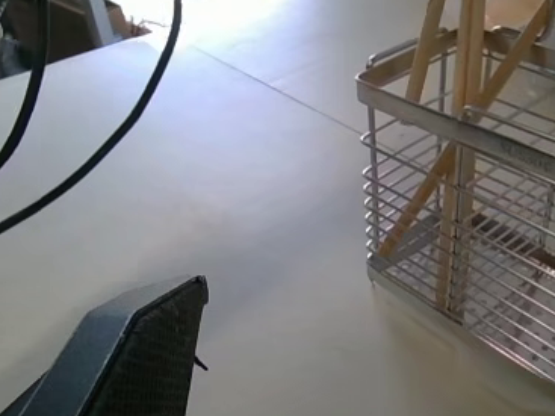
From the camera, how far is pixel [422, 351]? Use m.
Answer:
Approximately 0.324 metres
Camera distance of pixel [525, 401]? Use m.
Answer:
Approximately 0.289 metres
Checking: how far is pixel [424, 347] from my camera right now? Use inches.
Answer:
Approximately 12.9 inches
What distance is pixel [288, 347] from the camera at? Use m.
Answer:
Approximately 0.341 metres
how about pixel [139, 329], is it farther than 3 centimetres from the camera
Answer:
Yes
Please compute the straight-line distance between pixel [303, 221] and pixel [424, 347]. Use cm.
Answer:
Approximately 14.2 centimetres
